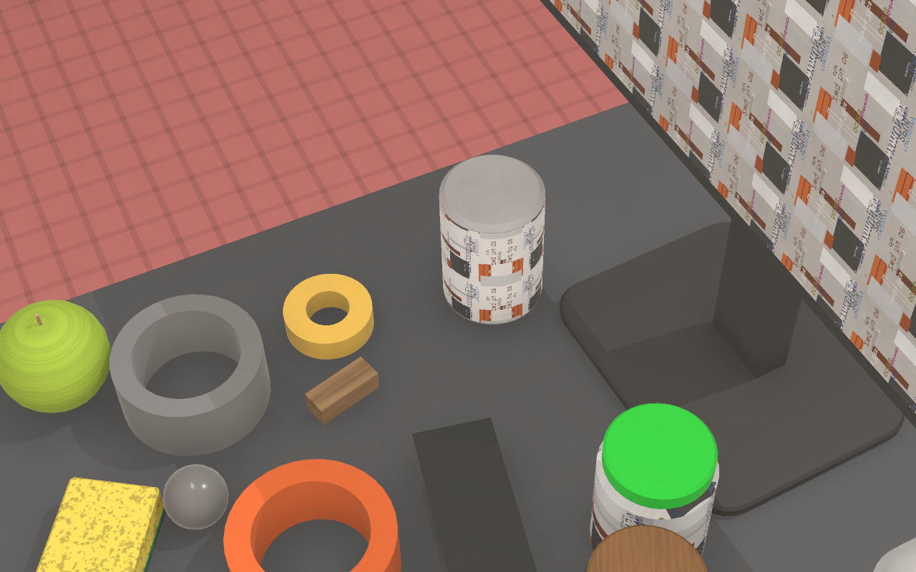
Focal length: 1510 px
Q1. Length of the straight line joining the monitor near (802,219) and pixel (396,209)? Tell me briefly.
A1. 38.2 centimeters or so.

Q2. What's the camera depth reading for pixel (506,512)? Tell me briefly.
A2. About 97.7 centimeters from the camera.

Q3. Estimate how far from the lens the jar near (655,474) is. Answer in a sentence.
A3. The jar near (655,474) sits about 89.9 centimeters away.

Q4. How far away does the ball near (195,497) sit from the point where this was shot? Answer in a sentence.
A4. The depth is 97.8 centimeters.

